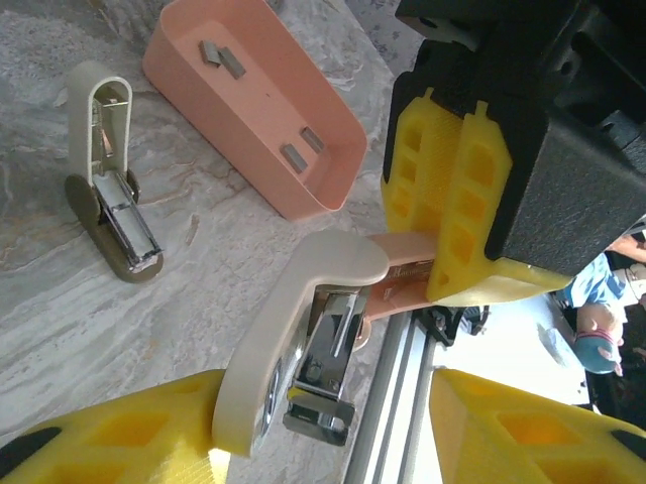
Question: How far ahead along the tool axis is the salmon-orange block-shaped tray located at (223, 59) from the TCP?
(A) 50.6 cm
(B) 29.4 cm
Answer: (B)

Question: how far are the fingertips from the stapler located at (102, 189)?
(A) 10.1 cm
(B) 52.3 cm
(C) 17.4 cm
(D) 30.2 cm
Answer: (C)

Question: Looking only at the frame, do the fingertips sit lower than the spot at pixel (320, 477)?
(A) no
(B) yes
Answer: (A)

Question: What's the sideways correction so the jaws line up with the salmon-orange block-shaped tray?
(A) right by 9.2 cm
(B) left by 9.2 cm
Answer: (B)

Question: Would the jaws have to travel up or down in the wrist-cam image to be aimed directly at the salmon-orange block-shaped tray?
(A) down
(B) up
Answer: (B)

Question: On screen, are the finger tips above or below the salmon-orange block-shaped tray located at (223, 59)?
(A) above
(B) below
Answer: (B)

